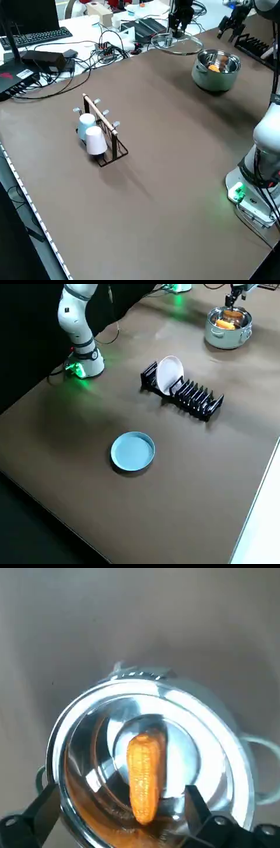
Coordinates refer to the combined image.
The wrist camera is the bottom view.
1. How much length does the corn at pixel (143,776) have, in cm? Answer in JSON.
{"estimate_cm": 12.9}
